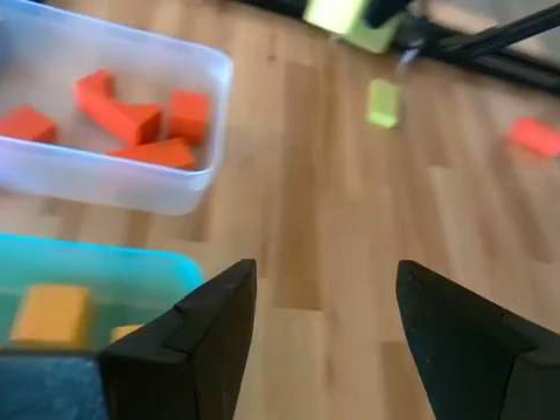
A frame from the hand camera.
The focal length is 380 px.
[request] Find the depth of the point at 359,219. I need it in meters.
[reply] About 0.340 m
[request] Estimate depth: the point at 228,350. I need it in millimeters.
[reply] About 74 mm
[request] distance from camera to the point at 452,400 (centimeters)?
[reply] About 7.6 cm
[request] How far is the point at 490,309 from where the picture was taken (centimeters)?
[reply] About 7.3 cm
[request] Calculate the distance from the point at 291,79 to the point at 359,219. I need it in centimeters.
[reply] About 18.3 cm
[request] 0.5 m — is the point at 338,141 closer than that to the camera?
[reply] Yes
